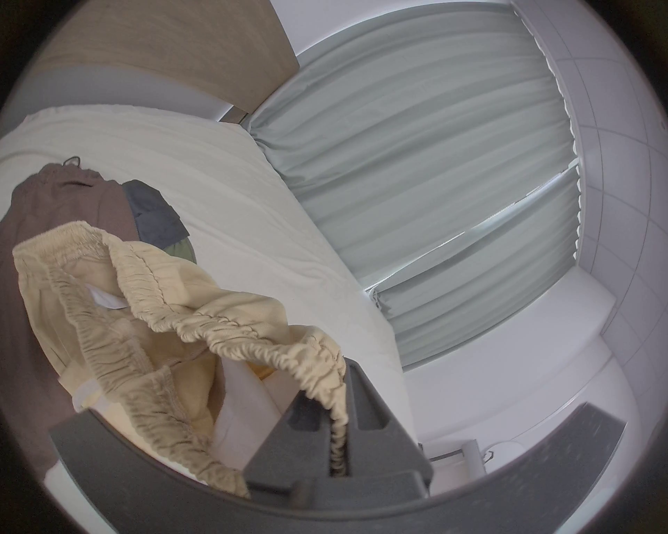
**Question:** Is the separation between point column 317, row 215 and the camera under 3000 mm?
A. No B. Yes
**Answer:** B

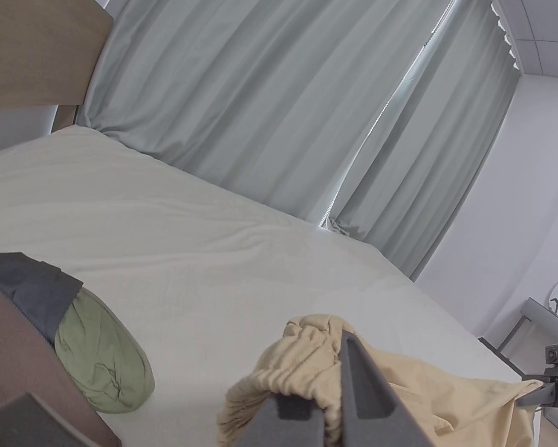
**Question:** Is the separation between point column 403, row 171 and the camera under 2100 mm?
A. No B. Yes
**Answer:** B

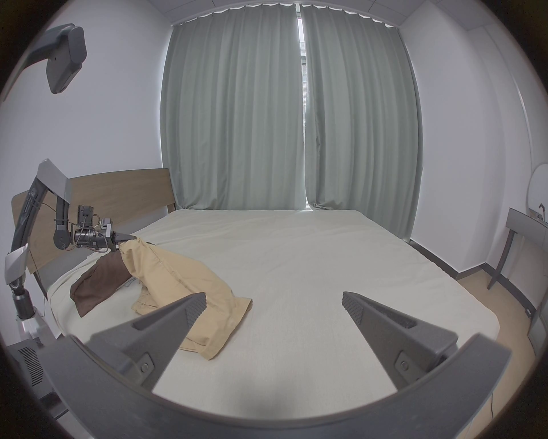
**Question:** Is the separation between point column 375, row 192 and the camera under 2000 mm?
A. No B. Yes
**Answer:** B

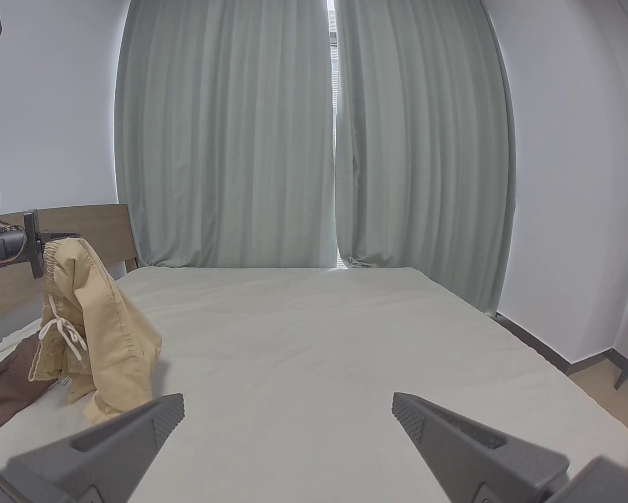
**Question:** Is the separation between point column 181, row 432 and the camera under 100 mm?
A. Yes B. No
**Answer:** B

